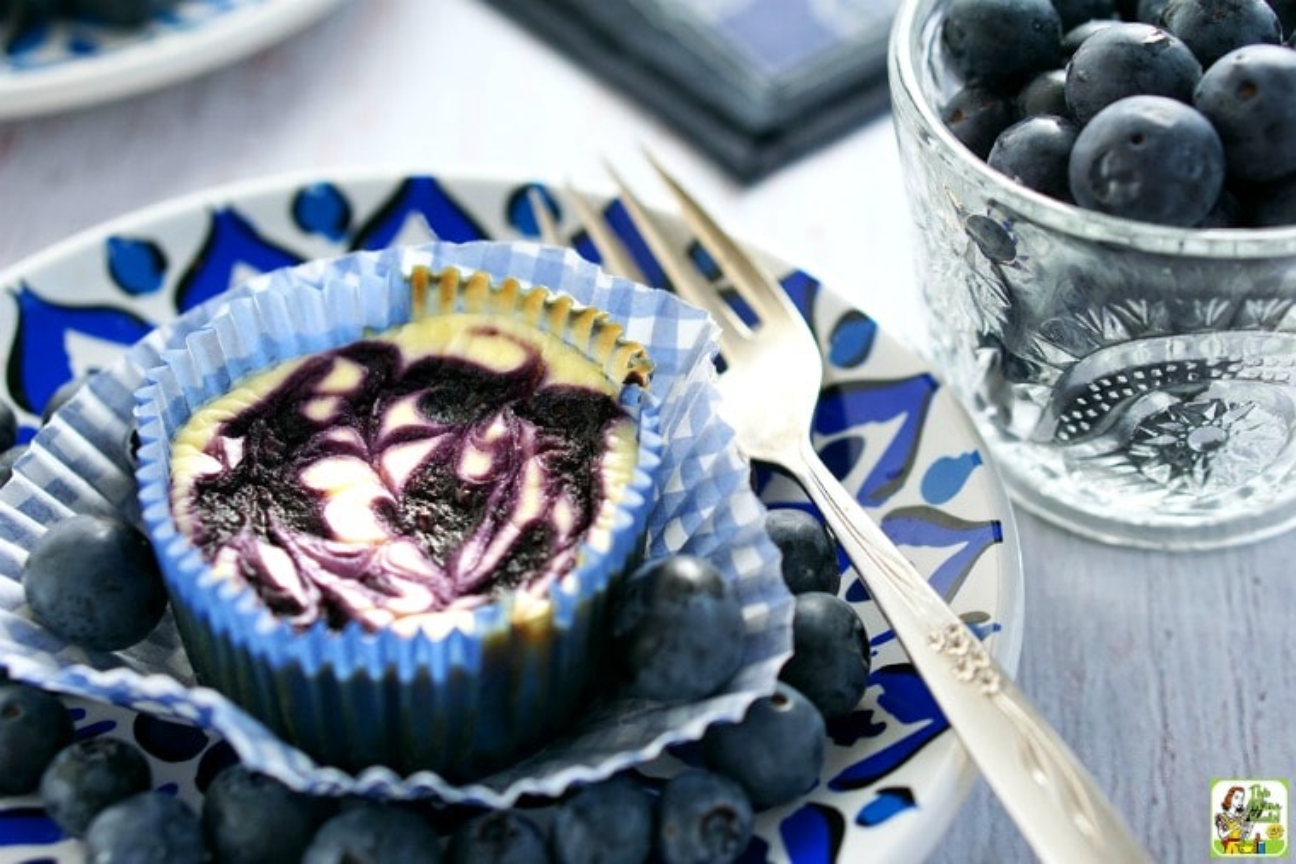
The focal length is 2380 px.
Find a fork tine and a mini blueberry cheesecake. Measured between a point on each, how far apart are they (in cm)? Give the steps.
Fork tine: pixel (677, 264), depth ~ 32.8 cm
Mini blueberry cheesecake: pixel (403, 513), depth ~ 27.4 cm
Gap across the image ~ 4.6 cm
Depth gap = 32.8 - 27.4 = 5.4 cm
Straight-line distance = sqrt(gap across the image**2 + depth gap**2) = sqrt(4.6**2 + 5.4**2) = 7.1 cm
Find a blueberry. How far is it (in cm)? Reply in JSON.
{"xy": [1148, 162], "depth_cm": 27.4}
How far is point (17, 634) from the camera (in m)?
0.268
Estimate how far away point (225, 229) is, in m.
0.333
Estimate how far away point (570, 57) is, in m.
0.419
